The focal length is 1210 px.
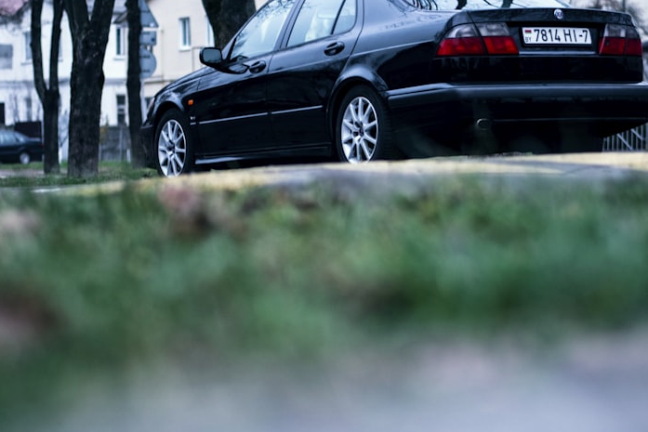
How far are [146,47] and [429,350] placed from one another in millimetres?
22182

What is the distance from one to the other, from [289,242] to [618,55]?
601 centimetres

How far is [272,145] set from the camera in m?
8.84

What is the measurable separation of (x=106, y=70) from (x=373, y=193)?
68.3 m

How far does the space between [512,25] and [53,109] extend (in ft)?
71.8

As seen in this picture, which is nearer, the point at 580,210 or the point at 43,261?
the point at 43,261

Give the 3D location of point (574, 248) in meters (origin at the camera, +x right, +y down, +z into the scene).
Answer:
(0.43, 0.06, 2.07)

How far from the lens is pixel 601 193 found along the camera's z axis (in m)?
3.38

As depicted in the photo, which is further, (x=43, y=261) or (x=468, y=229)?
(x=468, y=229)

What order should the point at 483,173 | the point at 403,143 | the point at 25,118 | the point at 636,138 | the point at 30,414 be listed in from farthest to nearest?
the point at 25,118 → the point at 636,138 → the point at 403,143 → the point at 483,173 → the point at 30,414

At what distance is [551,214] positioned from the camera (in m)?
2.75

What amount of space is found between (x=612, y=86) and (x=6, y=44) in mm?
74307

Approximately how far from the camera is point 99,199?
3.83 meters

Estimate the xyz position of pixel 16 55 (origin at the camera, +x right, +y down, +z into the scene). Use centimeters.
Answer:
(-1978, -1034, 7798)

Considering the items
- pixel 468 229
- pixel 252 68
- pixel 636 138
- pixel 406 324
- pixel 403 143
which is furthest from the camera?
pixel 636 138

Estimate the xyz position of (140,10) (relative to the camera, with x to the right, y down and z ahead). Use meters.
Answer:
(-3.41, -3.83, 22.54)

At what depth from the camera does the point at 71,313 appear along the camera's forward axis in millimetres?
1660

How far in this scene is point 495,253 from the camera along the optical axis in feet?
6.85

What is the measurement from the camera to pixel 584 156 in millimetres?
5280

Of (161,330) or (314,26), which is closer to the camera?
(161,330)

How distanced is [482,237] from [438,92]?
16.3 feet

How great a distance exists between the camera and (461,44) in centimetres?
739

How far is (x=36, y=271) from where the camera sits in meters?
2.03
